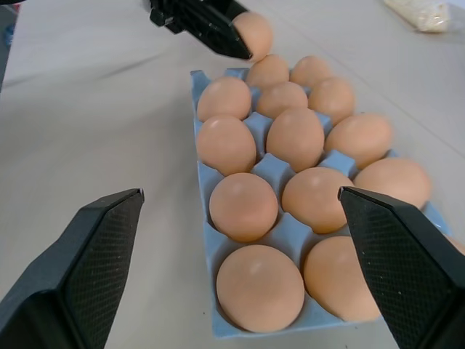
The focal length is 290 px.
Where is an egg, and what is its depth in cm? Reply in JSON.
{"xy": [260, 289], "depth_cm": 12.6}
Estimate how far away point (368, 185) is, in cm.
17.4
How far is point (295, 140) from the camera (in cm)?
19.0
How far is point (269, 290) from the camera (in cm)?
12.5
